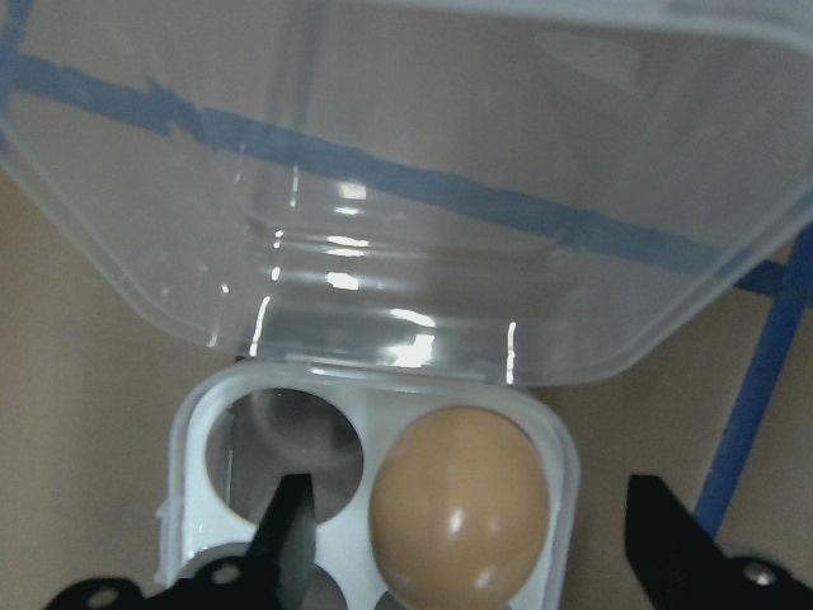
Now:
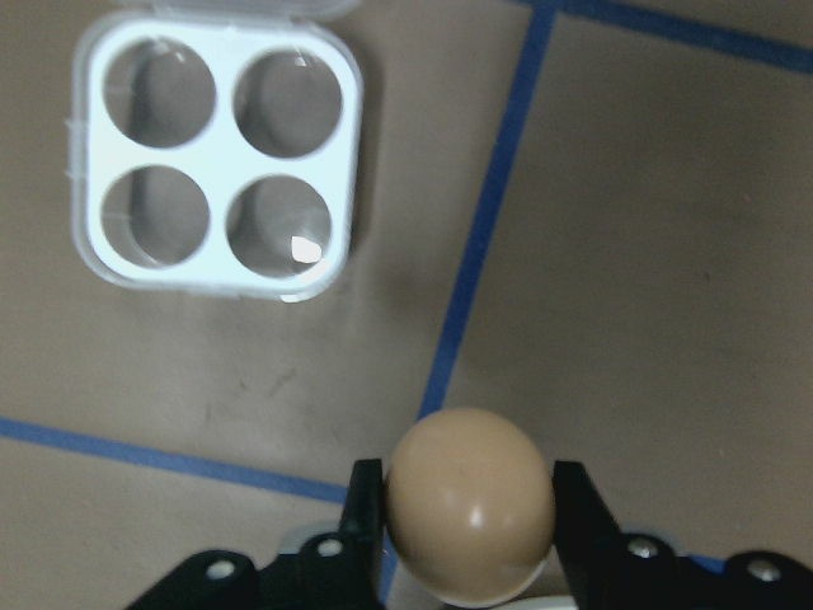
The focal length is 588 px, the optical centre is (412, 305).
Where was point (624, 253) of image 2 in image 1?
out of view
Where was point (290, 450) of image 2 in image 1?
out of view
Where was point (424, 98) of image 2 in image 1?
hidden
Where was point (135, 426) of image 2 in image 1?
out of view
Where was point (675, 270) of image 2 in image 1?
out of view
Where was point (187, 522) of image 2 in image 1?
out of view
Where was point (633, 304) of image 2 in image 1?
out of view
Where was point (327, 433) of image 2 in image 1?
out of view
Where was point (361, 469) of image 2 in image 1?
on the gripper
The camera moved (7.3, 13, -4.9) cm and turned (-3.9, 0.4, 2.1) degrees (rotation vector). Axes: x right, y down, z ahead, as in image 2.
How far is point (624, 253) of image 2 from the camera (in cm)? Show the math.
Same point in image 1: out of view, so can't triangulate
Depth by eye: about 25.4 cm
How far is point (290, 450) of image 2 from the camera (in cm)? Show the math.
Same point in image 1: out of view, so can't triangulate
Depth by eye: about 27.3 cm
